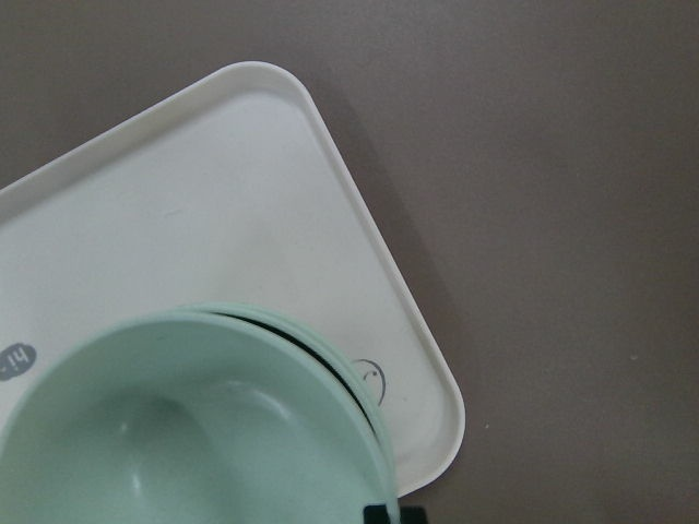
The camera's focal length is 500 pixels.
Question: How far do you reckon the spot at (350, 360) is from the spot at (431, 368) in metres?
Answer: About 0.039 metres.

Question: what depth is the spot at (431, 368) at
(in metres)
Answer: I'd say 0.241 metres.

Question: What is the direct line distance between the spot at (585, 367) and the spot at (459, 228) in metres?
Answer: Roughly 0.087 metres in a straight line.

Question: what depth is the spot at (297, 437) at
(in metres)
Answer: 0.211 metres or so.

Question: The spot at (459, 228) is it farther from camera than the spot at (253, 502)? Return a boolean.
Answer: true

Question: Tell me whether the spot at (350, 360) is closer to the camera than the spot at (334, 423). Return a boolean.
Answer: false

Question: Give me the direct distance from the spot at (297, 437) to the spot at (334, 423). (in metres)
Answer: I'd say 0.019 metres.

